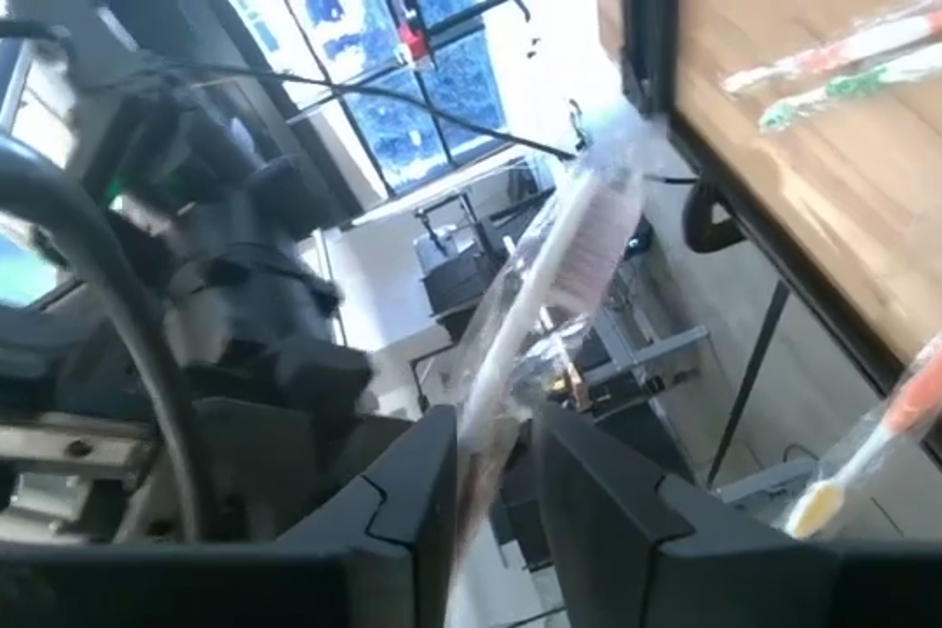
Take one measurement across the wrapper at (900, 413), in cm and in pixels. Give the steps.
True size ~ 2.2 cm
Edges: (887, 401), (924, 436)
Apparent size = sqrt((924 - 887)**2 + (436 - 401)**2) = 51 px
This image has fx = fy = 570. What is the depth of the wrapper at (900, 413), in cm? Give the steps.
Depth = focal length * true size / apparent size = 570 * 2.2 / 51 = 24.6 cm
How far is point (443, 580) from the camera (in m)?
0.08
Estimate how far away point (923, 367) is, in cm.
24.6
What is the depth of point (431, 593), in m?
0.07
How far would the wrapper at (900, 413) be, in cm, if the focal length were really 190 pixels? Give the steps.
Depth = focal length * true size / apparent size = 190 * 2.2 / 51 = 8.2 cm
